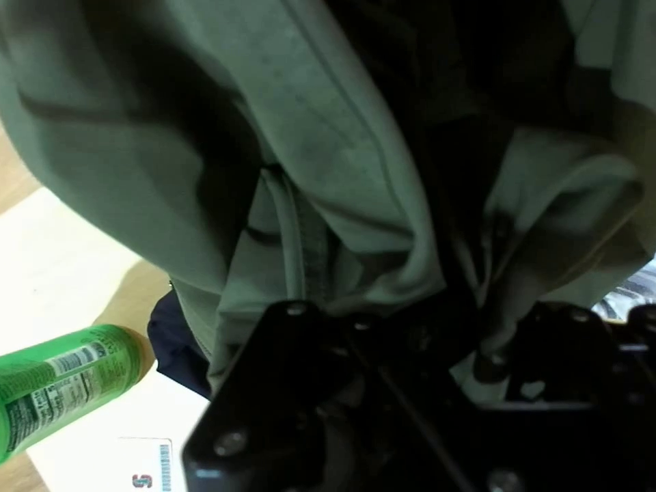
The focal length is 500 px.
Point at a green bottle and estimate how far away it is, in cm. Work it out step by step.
Position in the image: (48, 396)
Edge pixels: (26, 348), (53, 432)
Apparent span = √((53 - 26)² + (432 - 348)²) = 88 px
Real span ≈ 6.4 cm
Distance from the camera = focal length × real span / apparent span = 500 × 6.4 / 88 = 36.4 cm
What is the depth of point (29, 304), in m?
0.467
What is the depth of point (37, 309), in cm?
46.7
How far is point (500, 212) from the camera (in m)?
0.146
